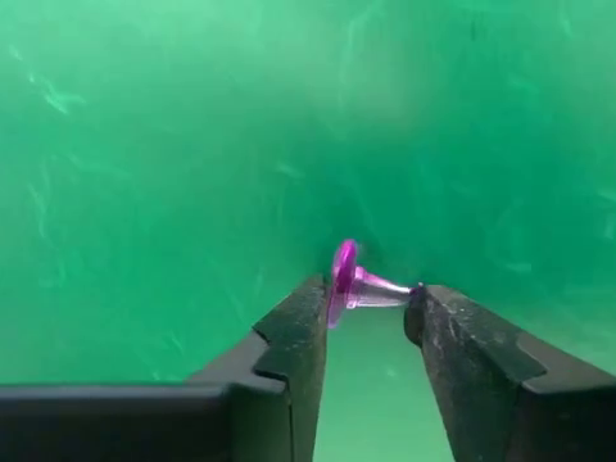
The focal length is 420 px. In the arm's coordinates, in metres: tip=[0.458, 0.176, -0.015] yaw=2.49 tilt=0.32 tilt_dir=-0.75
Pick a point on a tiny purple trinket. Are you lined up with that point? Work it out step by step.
Tiny purple trinket: at (362, 289)
Where the gripper would land: (385, 300)
Gap right in the image ≈ -0.001 m
Gap up in the image ≈ 0.013 m
Image right, in the arm's axes = (cos(yaw), sin(yaw)) = (cos(2.49), sin(2.49)) = (-0.795, 0.606)
Image up, in the arm's axes = (-sin(yaw), cos(yaw)) = (-0.606, -0.795)
Move = gap right × image right + gap up × image up = -0.001 × (-0.795, 0.606) + 0.013 × (-0.606, -0.795) = (-0.007, -0.011) m
Target = tip + move = (0.458, 0.176) + (-0.007, -0.011) = (0.451, 0.165) m
Length of the move = √((-0.007)² + (-0.011)²) = 0.013 m
Lined up (within 0.02 m)? 0.013 < 0.02, so yes
